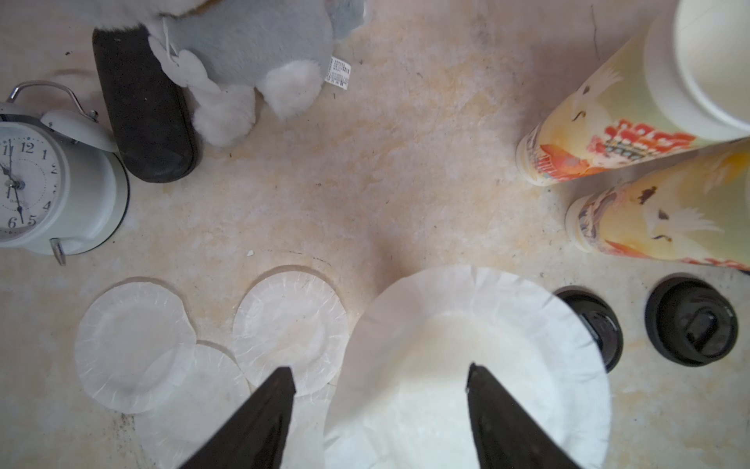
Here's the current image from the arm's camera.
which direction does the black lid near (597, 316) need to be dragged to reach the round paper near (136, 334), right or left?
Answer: left
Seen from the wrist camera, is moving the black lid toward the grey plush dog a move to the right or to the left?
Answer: left
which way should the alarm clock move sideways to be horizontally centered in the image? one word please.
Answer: right
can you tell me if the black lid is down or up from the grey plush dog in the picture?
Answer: down
